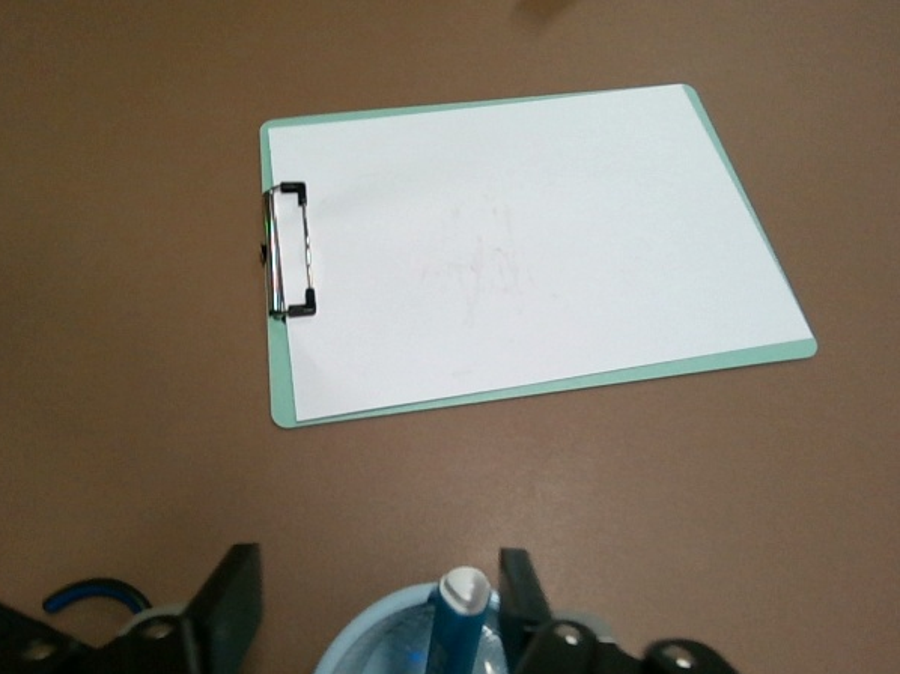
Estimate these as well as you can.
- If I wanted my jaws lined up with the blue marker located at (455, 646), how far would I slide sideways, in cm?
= right by 2.0
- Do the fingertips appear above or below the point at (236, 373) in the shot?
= below
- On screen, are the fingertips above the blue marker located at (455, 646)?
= yes
